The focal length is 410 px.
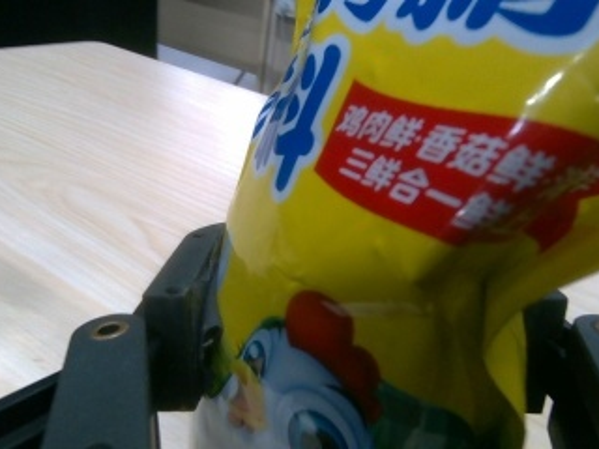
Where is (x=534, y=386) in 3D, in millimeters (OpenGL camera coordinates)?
(43, -29, -74)

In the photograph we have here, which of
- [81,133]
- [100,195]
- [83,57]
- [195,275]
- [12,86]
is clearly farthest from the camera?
[83,57]

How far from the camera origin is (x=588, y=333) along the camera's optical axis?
0.067 m

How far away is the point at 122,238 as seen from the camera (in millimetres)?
271

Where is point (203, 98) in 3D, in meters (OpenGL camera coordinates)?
(-0.123, 0.161, -0.518)

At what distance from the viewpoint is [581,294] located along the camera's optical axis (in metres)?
0.304

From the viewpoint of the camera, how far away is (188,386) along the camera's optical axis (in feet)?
0.244

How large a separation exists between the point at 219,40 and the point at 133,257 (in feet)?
6.423

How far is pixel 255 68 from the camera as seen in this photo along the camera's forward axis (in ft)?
6.213

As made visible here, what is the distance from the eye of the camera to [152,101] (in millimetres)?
483

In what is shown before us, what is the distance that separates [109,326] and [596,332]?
0.267 feet

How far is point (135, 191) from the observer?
0.320 meters

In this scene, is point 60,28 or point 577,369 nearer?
point 577,369

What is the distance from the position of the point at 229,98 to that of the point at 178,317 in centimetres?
50.0

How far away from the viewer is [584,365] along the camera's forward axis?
0.204ft

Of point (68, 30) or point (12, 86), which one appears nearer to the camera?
point (12, 86)

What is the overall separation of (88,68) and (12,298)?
43.7 cm
